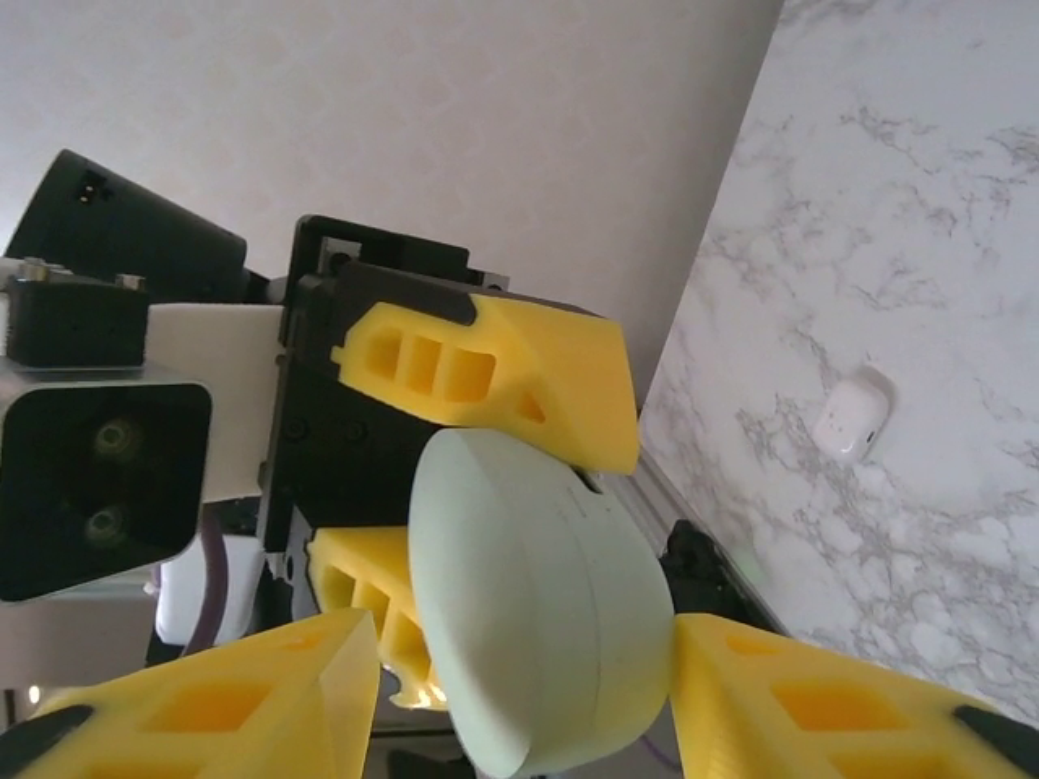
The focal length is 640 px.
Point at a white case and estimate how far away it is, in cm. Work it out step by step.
Location: (856, 416)
Edge pixels: (832, 458), (870, 381)
Apparent size = sqrt((870 - 832)^2 + (458 - 381)^2) = 86 px
True size ≈ 6.1 cm
Distance = focal length * true size / apparent size = 640 * 6.1 / 86 = 45.4 cm
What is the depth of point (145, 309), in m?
0.13
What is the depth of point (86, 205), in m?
0.18
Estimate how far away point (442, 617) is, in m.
0.10
